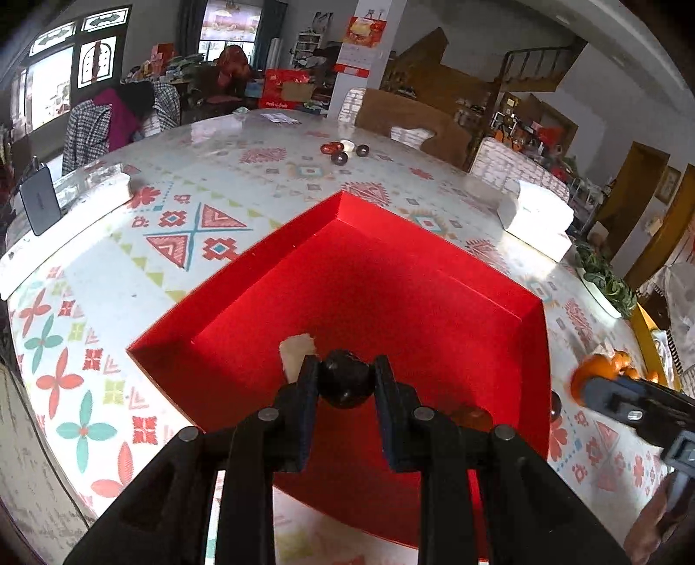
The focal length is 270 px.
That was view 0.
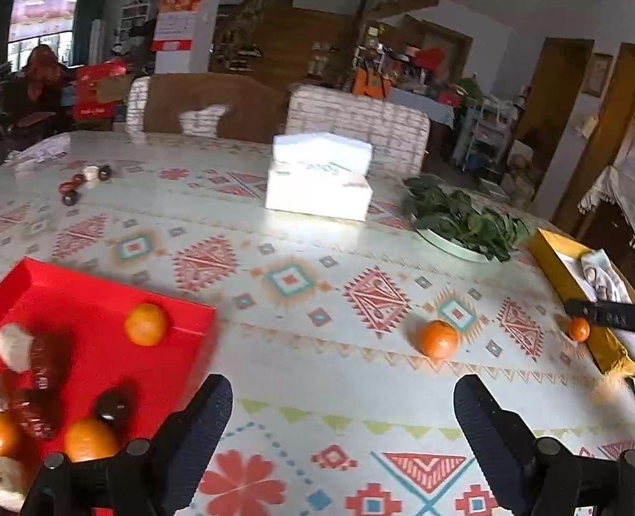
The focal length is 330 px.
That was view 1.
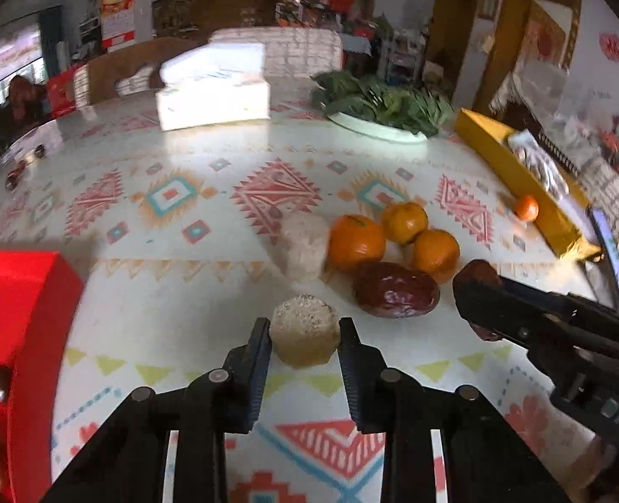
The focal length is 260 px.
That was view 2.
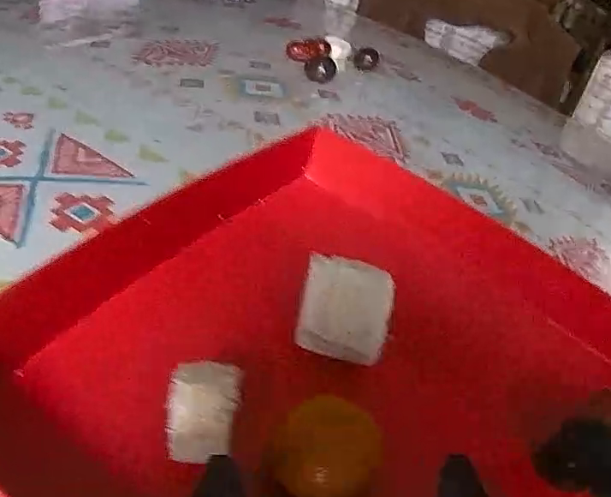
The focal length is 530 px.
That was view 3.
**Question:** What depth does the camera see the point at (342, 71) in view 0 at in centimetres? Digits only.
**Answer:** 187.9

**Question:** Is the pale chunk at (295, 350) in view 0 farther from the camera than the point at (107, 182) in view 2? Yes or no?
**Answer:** No

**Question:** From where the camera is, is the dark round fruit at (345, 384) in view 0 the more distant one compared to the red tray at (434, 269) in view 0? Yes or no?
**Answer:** No

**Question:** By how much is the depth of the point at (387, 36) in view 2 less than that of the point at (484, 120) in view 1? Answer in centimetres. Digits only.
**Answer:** 67.5

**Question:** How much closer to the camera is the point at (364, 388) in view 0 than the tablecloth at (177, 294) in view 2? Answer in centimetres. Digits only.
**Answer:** 3.1

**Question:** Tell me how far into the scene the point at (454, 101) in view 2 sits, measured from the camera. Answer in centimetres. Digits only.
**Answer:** 235.6

